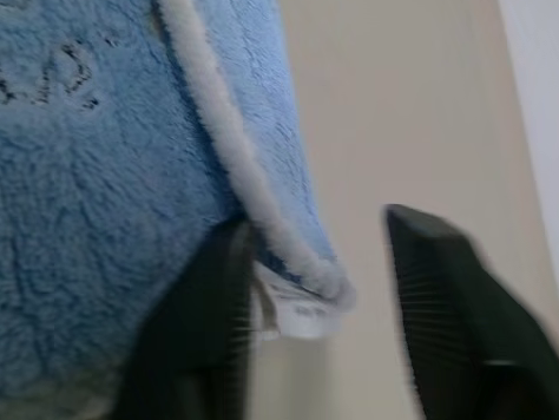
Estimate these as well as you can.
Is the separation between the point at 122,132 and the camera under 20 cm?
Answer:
yes
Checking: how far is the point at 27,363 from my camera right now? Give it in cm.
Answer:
approx. 6.6 cm
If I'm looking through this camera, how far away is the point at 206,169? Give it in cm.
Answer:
approx. 9.4 cm
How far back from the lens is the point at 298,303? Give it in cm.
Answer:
approx. 10.5 cm
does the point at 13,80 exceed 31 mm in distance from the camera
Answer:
yes
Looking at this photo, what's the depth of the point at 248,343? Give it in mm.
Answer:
approx. 74 mm
